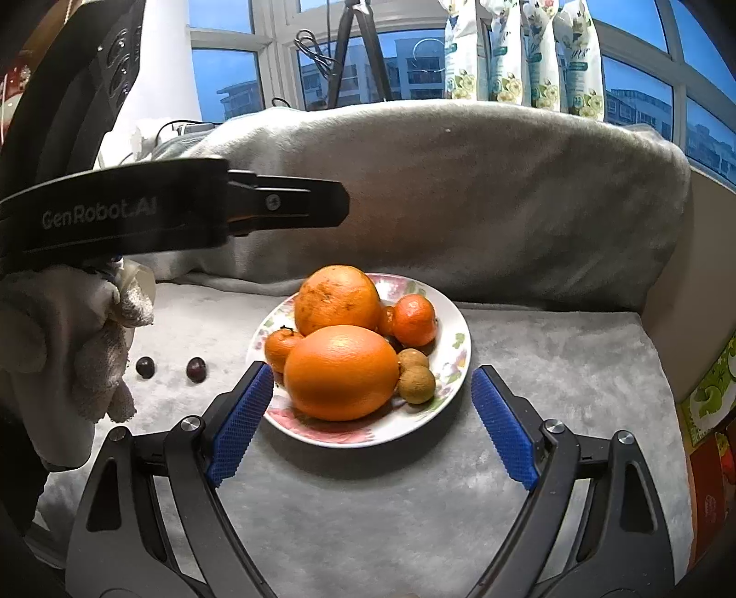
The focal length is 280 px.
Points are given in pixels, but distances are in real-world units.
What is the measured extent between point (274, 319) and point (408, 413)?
0.492ft

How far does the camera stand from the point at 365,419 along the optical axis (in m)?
0.175

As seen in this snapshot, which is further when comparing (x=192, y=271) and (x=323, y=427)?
(x=192, y=271)

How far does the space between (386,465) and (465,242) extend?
196mm

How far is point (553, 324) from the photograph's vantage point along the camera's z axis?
232 mm

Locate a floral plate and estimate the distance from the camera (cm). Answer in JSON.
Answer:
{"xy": [455, 363], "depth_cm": 18.9}

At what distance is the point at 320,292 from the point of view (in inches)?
8.61

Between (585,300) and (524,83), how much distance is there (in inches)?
11.35

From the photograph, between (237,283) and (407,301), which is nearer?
(407,301)

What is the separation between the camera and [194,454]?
0.188ft

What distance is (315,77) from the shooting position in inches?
32.25

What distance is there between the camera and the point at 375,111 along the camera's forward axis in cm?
20.2

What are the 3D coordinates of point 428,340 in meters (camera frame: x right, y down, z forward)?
(0.045, 0.038, 0.212)

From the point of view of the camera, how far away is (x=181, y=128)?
29.6cm

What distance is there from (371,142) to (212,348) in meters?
0.255

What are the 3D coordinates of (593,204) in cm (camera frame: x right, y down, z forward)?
(19.6, -7.5, 18.3)

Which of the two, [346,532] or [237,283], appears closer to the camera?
[346,532]

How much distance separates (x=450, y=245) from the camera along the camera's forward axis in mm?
254
